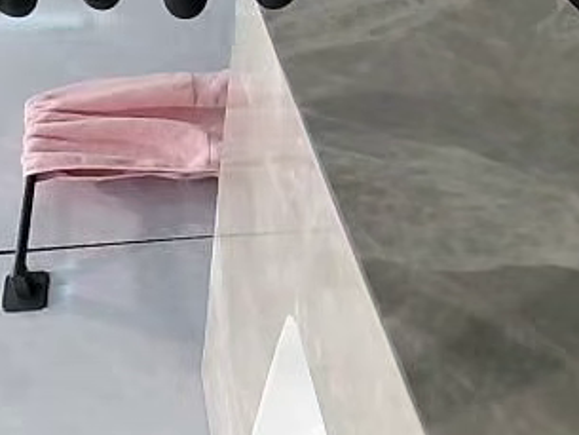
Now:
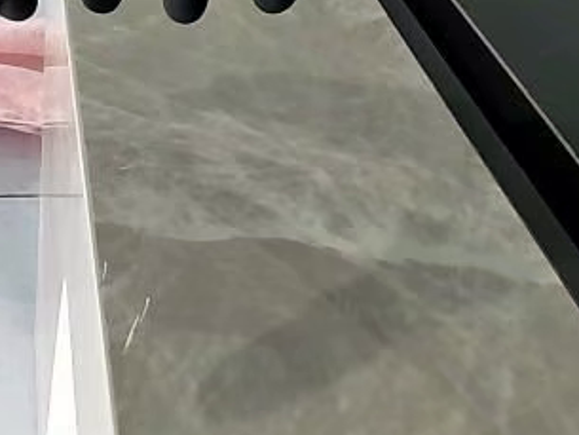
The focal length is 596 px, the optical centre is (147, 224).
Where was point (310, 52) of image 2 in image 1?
[531, 80]
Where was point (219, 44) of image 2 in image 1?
[434, 81]
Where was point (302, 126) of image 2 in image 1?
[543, 153]
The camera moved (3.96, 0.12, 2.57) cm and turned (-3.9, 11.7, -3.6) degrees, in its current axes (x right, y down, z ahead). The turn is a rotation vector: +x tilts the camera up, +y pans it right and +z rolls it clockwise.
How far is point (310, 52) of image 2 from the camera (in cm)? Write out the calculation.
Same point in image 1: (531, 80)
Lens distortion: small
Without the rotation = (531, 80) rotated by (3.9, -11.7, 3.6) degrees = (390, 72)
Shift in x = 390 - 310 = 80 px
Pixels from centre = 390 - 147 = 243 px
Depth = (focal length * move right - pixels from centre * move ahead) / shift = (596 * 3.96 - 243 * 2.57) / 80 = (2360.16 - 624.51) / 80 = 1735.65 / 80 = 21.7 cm
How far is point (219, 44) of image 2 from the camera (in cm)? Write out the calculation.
Same point in image 1: (434, 81)
Lens distortion: small
Without the rotation = (434, 81) rotated by (3.9, -11.7, 3.6) degrees = (308, 63)
Shift in x = 308 - 219 = 89 px
Pixels from centre = 308 - 147 = 161 px
Depth = (focal length * move right - pixels from centre * move ahead) / shift = (596 * 3.96 - 161 * 2.57) / 89 = (2360.16 - 413.77) / 89 = 1946.39 / 89 = 21.9 cm
